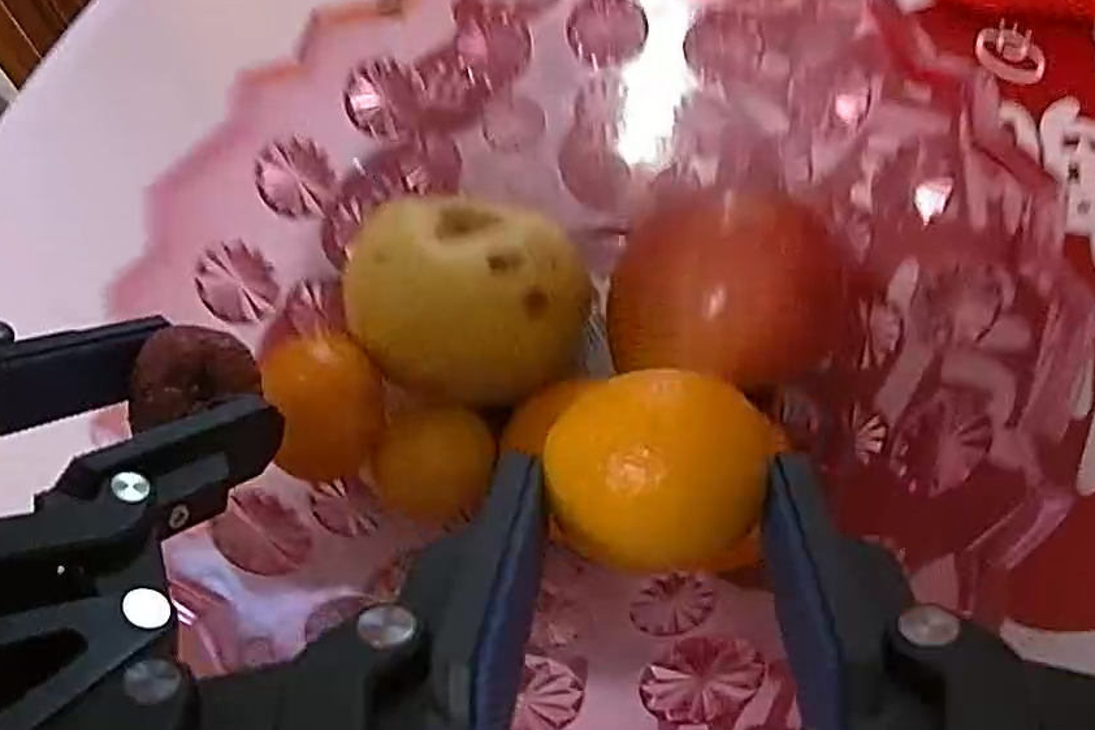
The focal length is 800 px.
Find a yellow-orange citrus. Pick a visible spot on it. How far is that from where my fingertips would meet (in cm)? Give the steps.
Where the fingertips would meet: pixel (659, 486), depth ≈ 12.9 cm
Yellow-orange citrus: pixel (650, 463), depth ≈ 10.8 cm
Ahead = object depth - fingertip depth = 10.8 - 12.9 = -2.1 cm
Right of the fingertips ≈ -0.1 cm
Down from the fingertips ≈ -0.9 cm
Straight-line distance = √(ahead² + right² + down²) = √((-2.1)² + (-0.1)² + (-0.9)²) = 2.3 cm
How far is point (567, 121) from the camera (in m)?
0.288
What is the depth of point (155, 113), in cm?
34.0
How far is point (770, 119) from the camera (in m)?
0.268
